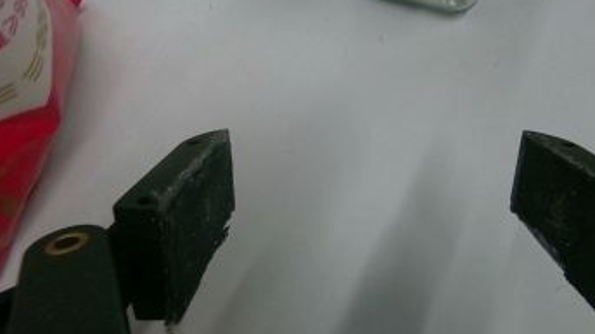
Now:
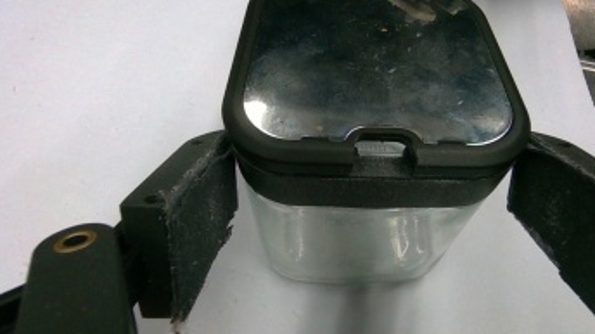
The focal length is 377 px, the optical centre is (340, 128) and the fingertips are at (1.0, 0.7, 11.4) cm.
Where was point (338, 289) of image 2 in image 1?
[395, 5]
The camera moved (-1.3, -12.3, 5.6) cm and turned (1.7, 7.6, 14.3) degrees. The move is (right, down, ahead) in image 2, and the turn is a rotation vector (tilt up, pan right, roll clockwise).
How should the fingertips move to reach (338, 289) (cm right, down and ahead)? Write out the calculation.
Same point in image 1: (395, 5)
Lens distortion: small
With the camera's turn undone = (395, 5) rotated by (-1.7, -7.6, -14.3) degrees = (315, 14)
Parallax in y = 14 - 289 = -275 px
Pixels from centre = 14 - 128 = -114 px
Depth = (focal length * move down - pixels from centre * move ahead) / parallax = (377 * (-12.3) - (-114) * 5.6) / (-275) = (-4637.1 - (-638.4)) / (-275) = -3998.7 / (-275) = 14.5 cm
Right of the camera = (x - centre x) * depth / focal length = (338 - 340) * 14.5 / 377 = -0.1 cm
Down from the camera = (y - centre y) * depth / focal length = (289 - 128) * 14.5 / 377 = 6.2 cm
Offset = (right, down, depth) - fingertips = (-0.1, 6.2, 14.5) - (1.0, 0.7, 11.4) = (-1.1, 5.5, 3.1) cm
Between the fingers? no
